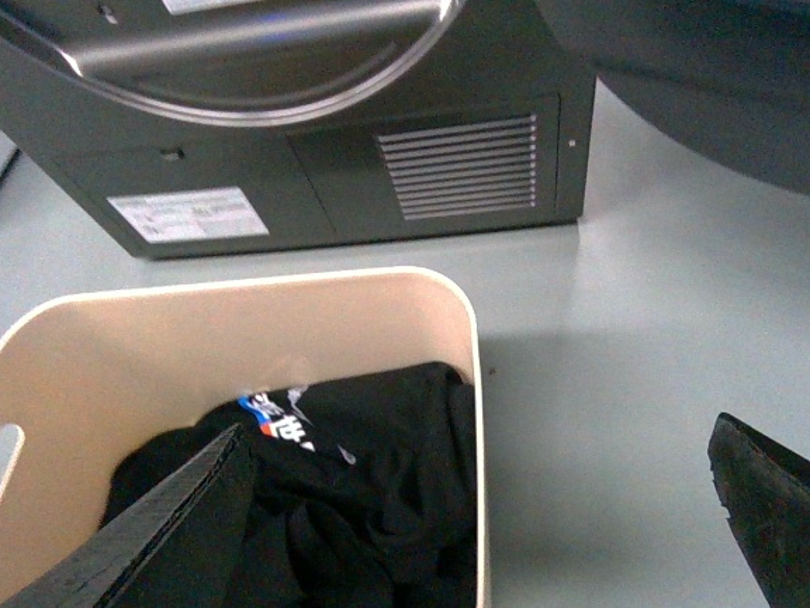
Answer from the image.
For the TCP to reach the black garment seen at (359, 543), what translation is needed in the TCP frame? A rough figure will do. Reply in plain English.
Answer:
Measured from the fingertips in the gripper frame, the black garment seen at (359, 543) lies 6 centimetres to the left, 33 centimetres down and 22 centimetres forward.
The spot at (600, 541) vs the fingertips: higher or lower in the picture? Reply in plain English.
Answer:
In the picture, the spot at (600, 541) appears lower than the fingertips.
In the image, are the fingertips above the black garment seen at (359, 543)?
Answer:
Yes.
